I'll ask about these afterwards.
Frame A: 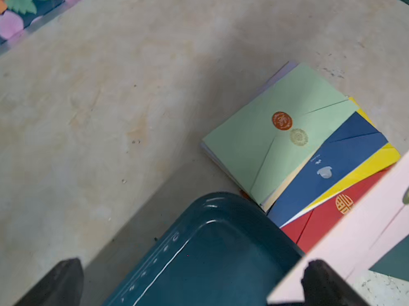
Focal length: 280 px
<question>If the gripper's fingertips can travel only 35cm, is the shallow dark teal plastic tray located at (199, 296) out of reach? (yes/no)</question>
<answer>no</answer>
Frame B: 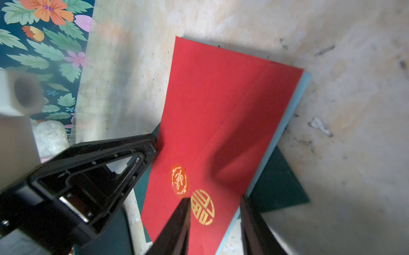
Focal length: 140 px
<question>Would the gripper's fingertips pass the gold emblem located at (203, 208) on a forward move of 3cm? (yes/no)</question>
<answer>yes</answer>
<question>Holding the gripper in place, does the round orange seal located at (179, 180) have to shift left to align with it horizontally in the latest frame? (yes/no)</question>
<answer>no</answer>
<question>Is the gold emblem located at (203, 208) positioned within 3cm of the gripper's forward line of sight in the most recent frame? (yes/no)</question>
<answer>yes</answer>
